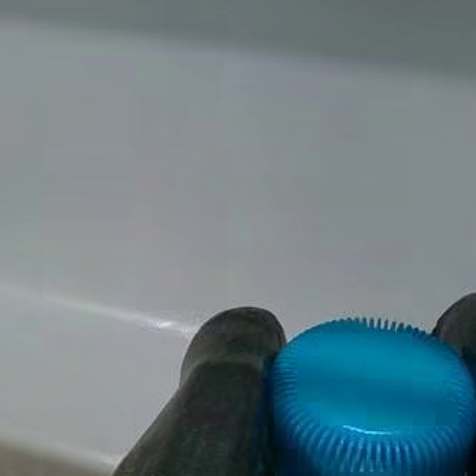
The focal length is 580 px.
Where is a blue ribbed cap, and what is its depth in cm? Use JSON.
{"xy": [372, 397], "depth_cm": 7.5}
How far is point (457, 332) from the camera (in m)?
0.09
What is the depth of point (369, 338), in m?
0.09
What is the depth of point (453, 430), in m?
0.07
